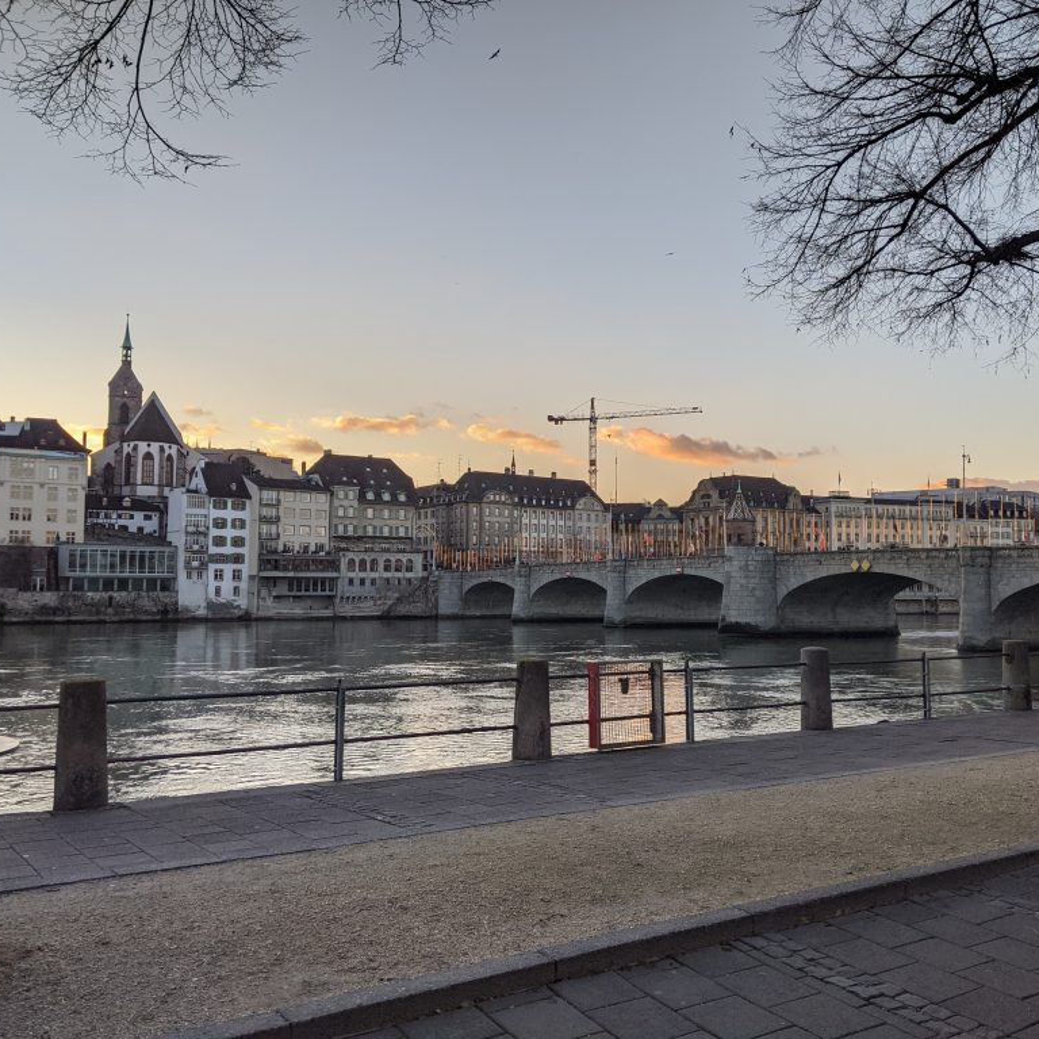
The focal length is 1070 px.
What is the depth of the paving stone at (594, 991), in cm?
448.0
